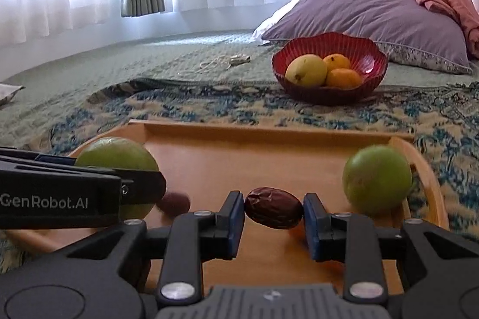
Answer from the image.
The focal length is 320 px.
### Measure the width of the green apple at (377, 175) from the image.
57 mm

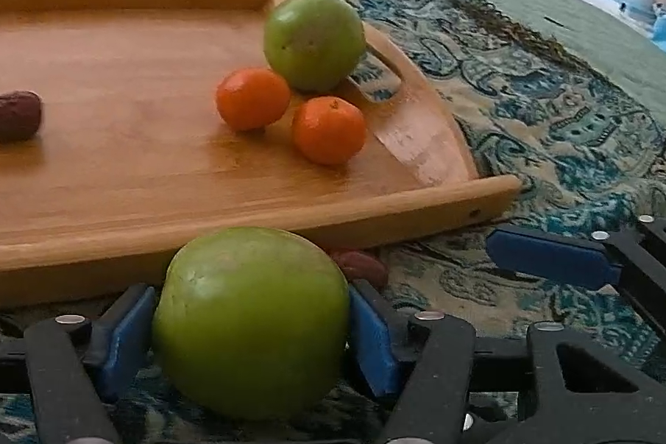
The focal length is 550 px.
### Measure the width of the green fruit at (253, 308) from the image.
47 mm

